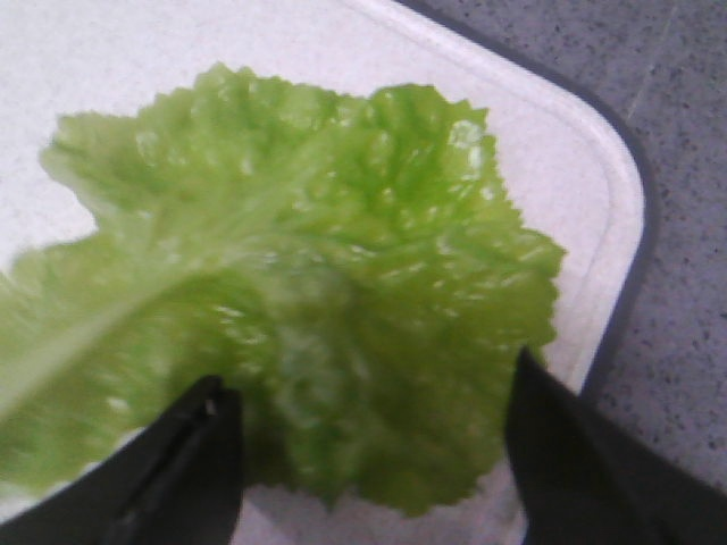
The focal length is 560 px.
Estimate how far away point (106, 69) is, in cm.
15.9
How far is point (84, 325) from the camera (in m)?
0.12
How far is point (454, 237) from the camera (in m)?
0.13
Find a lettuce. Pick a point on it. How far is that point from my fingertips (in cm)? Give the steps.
Where the fingertips would meet: pixel (374, 412), depth ≈ 11.7 cm
Lettuce: pixel (295, 295), depth ≈ 12.0 cm
Ahead = object depth - fingertip depth = 12.0 - 11.7 = 0.3 cm
Right of the fingertips ≈ -1.7 cm
Down from the fingertips ≈ -2.4 cm
Straight-line distance = sqrt(ahead^2 + right^2 + down^2) = sqrt(0.3^2 + (-1.7)^2 + (-2.4)^2) = 3.0 cm
